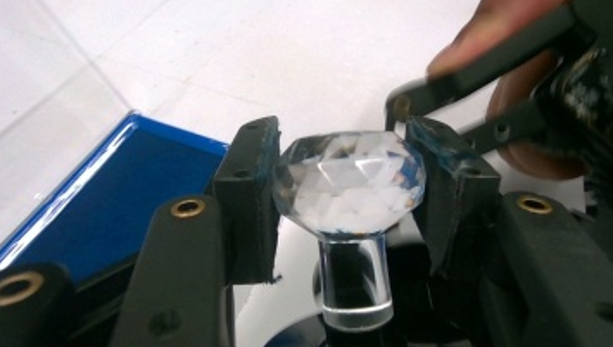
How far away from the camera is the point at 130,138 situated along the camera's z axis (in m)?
0.217

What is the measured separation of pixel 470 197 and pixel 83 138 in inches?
9.26

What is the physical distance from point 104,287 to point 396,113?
0.281 feet

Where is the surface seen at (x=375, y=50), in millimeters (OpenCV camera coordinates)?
(56, -99, 299)

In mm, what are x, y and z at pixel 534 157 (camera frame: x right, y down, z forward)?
(81, -6, 129)

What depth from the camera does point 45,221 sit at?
184mm

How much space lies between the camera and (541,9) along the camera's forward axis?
4.03 inches

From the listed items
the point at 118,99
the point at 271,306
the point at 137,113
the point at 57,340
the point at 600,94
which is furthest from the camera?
the point at 118,99

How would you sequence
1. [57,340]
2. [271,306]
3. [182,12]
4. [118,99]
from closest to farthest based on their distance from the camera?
[57,340] → [271,306] → [118,99] → [182,12]

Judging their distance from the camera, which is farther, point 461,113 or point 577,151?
point 461,113

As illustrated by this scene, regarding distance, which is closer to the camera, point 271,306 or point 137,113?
point 271,306

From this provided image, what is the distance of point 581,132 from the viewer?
9.7cm

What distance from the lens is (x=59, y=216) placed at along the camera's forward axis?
18.6 cm

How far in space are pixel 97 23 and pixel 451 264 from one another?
333 mm

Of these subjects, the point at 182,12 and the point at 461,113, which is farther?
the point at 182,12

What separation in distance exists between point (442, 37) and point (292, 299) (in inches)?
10.03

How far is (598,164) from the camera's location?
0.332 ft

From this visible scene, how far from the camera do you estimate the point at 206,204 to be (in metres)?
0.080

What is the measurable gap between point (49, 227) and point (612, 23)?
22.7 cm

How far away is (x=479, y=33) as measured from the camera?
0.341 feet

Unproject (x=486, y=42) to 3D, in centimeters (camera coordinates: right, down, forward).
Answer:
(5.1, -3.7, 10.3)

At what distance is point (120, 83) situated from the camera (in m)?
0.266

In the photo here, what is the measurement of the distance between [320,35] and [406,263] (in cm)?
24.4
